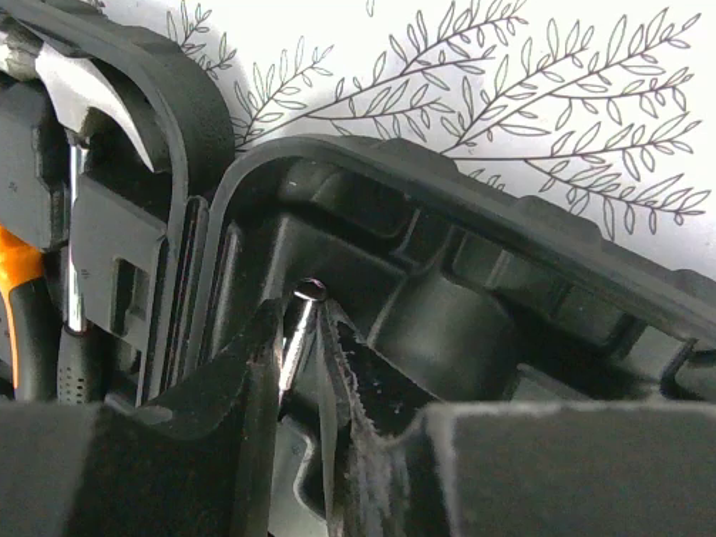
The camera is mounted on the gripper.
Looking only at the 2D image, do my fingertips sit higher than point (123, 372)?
yes
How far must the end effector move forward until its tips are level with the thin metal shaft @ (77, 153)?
about 4.7 cm
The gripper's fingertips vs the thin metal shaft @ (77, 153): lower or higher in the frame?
lower
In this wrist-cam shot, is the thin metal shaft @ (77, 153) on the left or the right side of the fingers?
left
